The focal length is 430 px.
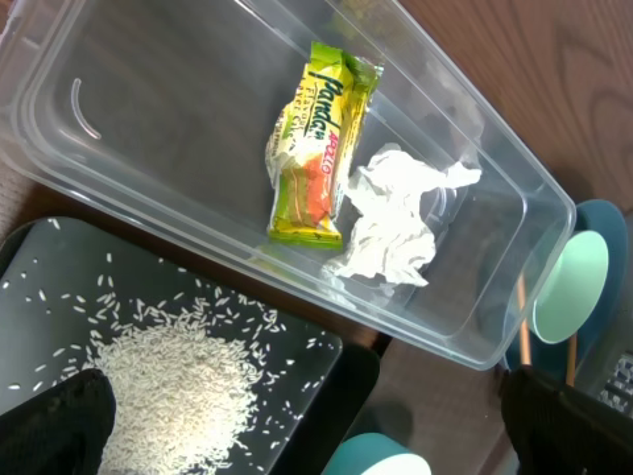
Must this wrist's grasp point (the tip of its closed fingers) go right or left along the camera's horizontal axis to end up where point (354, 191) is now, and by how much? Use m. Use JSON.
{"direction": "right", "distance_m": 0.030}

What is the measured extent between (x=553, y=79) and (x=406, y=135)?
19.5 centimetres

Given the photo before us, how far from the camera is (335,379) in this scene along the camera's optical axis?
0.37m

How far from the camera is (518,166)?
28.8cm

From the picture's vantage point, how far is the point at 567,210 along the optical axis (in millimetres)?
298

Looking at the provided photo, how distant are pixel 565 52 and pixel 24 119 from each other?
0.45 metres

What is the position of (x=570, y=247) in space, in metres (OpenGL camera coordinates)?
(0.258, -0.010, -0.440)

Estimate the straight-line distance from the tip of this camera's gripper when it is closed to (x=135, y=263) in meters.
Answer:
0.20

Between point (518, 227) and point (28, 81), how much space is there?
32.5 centimetres

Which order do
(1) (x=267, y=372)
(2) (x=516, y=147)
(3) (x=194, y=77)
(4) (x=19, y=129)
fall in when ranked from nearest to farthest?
(4) (x=19, y=129)
(3) (x=194, y=77)
(2) (x=516, y=147)
(1) (x=267, y=372)

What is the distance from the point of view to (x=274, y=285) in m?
0.29

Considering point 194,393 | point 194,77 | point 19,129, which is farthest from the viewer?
point 194,393

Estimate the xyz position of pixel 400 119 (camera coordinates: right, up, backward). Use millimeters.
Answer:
(62, 88, -320)

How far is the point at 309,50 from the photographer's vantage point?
10.95 inches

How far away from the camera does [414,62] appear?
0.764ft

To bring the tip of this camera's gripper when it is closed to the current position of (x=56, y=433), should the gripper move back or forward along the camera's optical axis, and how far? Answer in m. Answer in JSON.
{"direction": "back", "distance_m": 0.022}

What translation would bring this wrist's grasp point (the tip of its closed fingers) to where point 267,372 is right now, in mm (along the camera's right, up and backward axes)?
(-35, -71, -237)

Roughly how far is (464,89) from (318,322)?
20.3cm

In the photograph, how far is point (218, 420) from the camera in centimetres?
32.0

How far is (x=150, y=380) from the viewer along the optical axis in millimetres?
283

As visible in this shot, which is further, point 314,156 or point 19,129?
point 314,156

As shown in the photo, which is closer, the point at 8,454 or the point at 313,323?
the point at 8,454

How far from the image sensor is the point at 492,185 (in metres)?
0.33

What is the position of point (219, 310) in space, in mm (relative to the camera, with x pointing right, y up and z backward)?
(-68, -51, -297)

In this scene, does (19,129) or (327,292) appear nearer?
(19,129)

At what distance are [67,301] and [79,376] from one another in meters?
0.19

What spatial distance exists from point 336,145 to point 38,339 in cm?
20.9
